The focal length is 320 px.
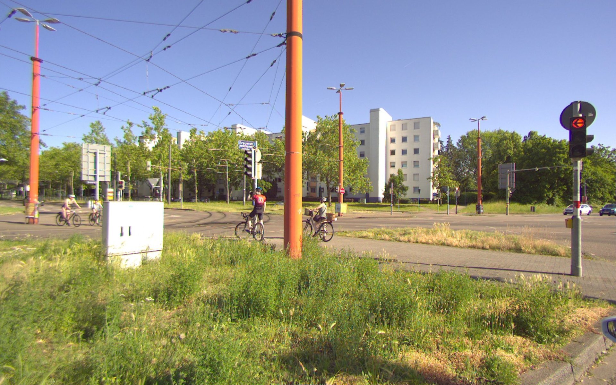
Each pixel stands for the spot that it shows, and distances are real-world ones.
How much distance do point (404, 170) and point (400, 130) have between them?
871 cm

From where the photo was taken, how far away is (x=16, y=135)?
59.4 m

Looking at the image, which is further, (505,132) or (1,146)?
(505,132)

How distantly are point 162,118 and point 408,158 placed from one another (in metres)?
50.6

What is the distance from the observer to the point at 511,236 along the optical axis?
1064cm

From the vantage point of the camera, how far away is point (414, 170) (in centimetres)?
7063

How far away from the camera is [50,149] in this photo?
69.6m

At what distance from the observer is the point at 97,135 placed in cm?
5584

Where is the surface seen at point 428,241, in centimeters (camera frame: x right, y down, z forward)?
(418, 159, 1122)

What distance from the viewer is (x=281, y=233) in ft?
25.0

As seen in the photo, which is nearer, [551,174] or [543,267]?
[543,267]

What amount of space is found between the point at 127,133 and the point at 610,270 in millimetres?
56904

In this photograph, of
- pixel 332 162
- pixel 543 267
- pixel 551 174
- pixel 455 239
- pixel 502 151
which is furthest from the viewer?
pixel 502 151

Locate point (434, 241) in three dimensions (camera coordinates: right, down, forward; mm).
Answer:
(4410, 1576, 11233)

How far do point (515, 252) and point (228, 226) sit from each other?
45.0 feet

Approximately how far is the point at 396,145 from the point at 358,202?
60.8ft

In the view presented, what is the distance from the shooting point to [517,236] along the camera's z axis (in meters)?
10.2

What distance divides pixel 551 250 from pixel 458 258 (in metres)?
3.47

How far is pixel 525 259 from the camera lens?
7834 mm

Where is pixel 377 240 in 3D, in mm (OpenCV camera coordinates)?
(2458, 1587, 11545)

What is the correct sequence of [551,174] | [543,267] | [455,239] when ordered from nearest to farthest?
[543,267] < [455,239] < [551,174]

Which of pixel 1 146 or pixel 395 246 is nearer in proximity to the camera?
pixel 395 246

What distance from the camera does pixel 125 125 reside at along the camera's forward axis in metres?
50.4
